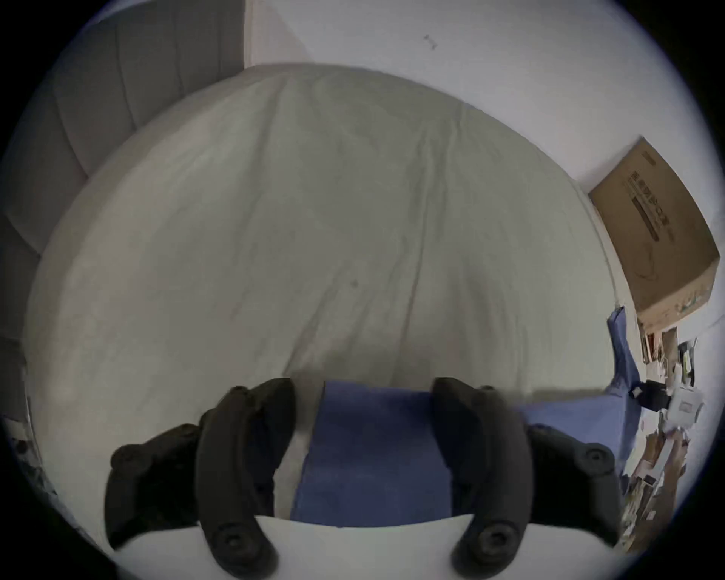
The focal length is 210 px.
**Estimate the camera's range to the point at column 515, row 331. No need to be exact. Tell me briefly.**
139 millimeters.

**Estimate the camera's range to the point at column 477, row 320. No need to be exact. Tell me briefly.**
134 millimeters.

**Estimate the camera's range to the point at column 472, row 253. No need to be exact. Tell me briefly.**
159 millimeters.

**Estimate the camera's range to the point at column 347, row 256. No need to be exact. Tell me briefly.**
133 millimeters.

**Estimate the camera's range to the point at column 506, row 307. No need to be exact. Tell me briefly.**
145 millimeters.

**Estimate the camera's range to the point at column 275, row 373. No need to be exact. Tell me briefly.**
97 millimeters.

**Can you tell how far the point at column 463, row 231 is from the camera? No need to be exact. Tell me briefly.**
The camera is 167 millimeters from the point at column 463, row 231.

